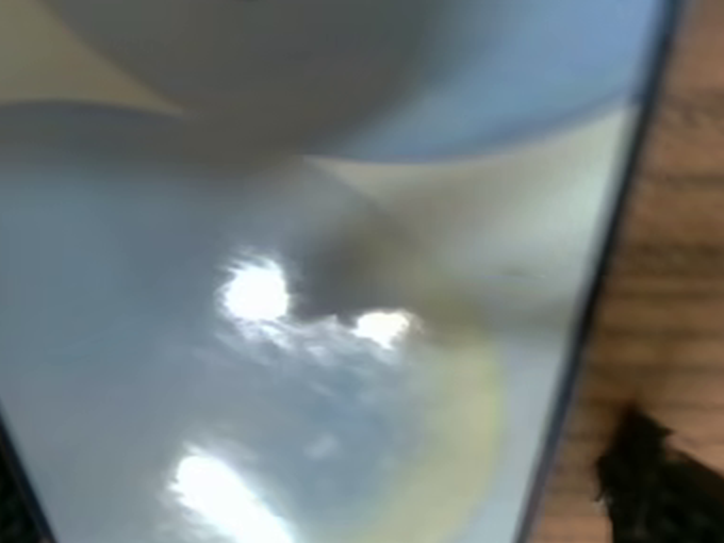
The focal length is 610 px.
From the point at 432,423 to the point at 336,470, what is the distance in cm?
1.5

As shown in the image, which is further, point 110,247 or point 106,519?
point 106,519

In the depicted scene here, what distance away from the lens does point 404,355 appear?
7.7 cm

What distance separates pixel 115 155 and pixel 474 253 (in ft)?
0.132

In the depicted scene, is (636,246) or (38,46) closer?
(38,46)

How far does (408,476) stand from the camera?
0.089 metres

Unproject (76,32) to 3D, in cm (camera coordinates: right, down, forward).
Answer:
(-2.6, -2.2, 5.3)

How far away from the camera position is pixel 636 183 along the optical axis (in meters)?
0.074

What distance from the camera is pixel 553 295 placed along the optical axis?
78 mm

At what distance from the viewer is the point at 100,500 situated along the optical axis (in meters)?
0.086

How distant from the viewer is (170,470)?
0.083 m

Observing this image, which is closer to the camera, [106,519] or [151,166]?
[151,166]

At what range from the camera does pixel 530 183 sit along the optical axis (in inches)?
2.67

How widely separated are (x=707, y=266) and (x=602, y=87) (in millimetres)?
33

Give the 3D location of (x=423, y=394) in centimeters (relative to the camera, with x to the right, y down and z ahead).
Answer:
(0.8, 1.6, 8.1)

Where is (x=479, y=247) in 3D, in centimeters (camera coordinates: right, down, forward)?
(1.3, -0.3, 7.1)

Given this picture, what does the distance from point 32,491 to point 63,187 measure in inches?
1.98

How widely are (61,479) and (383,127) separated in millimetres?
66

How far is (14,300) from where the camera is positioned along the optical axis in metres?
0.067

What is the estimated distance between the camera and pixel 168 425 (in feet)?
0.257

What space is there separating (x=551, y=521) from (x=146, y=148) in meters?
0.095
